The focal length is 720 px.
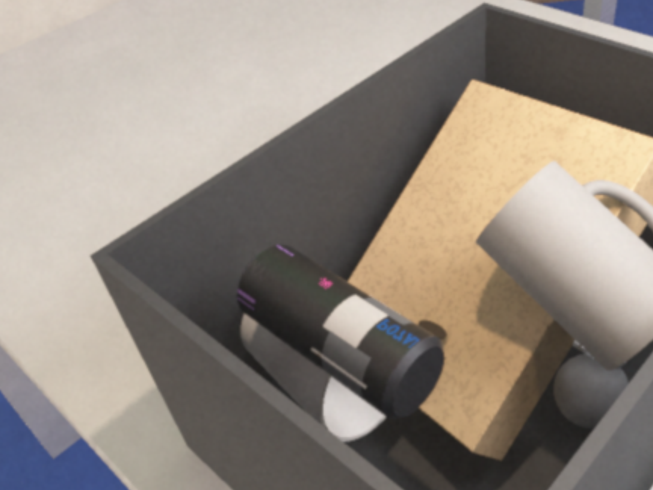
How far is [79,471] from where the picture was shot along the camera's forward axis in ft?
5.226

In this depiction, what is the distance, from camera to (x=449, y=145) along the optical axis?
0.581 metres

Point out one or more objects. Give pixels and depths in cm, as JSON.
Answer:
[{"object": "ball", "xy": [587, 390], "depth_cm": 51.6}]

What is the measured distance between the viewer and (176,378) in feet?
1.554

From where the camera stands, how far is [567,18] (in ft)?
3.372

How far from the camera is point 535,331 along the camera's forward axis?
47.3cm

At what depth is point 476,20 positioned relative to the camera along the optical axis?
2.016 ft

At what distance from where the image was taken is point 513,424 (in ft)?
1.613

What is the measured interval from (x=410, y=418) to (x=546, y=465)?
0.368ft

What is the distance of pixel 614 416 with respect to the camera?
1.036 feet

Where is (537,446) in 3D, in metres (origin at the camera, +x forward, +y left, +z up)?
(0.545, -0.163, -0.156)

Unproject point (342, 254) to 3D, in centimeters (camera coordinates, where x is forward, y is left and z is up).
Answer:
(62.2, -1.4, -0.8)

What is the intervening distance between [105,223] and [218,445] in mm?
401
